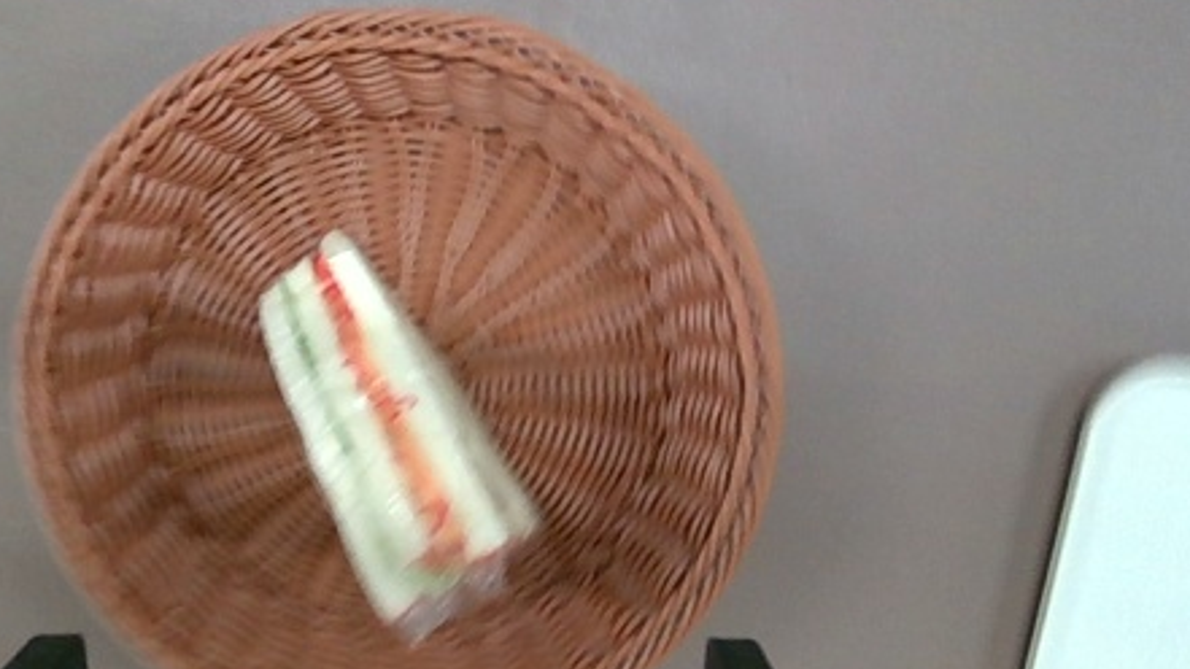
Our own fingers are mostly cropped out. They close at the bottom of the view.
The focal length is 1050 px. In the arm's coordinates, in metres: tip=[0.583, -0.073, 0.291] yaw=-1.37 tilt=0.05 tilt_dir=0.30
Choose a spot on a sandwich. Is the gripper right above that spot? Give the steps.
Sandwich: pixel (387, 430)
Spot straight below the gripper: (447, 405)
Offset right in the picture ≈ -0.021 m
Offset up in the picture ≈ -0.007 m
Picture right, in the arm's axes = (cos(yaw), sin(yaw)) = (cos(-1.37), sin(-1.37)) = (0.199, -0.980)
Picture up, in the arm's axes = (-sin(yaw), cos(yaw)) = (0.980, 0.199)
Move = offset right × picture right + offset up × picture up = -0.021 × (0.199, -0.980) + (-0.007) × (0.980, 0.199) = (-0.011, 0.019) m
Goal = tip + move = (0.583, -0.073) + (-0.011, 0.019) = (0.572, -0.054) m
Length of the move = √((-0.011)² + 0.019²) = 0.022 m
Lined up (within 0.02 m)? 0.022 ≥ 0.02, so no
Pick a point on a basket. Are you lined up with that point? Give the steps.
Basket: pixel (152, 198)
Spot straight below the gripper: (447, 405)
Offset right in the picture ≈ -0.115 m
Offset up in the picture ≈ 0.073 m
Picture right, in the arm's axes = (cos(yaw), sin(yaw)) = (cos(-1.37), sin(-1.37)) = (0.199, -0.980)
Picture up, in the arm's axes = (-sin(yaw), cos(yaw)) = (0.980, 0.199)
Move = offset right × picture right + offset up × picture up = -0.115 × (0.199, -0.980) + 0.073 × (0.980, 0.199) = (0.049, 0.127) m
Goal = tip + move = (0.583, -0.073) + (0.049, 0.127) = (0.632, 0.054) m
Length of the move = √(0.049² + 0.127²) = 0.136 m
Lined up (within 0.02 m)? 0.136 ≥ 0.02, so no
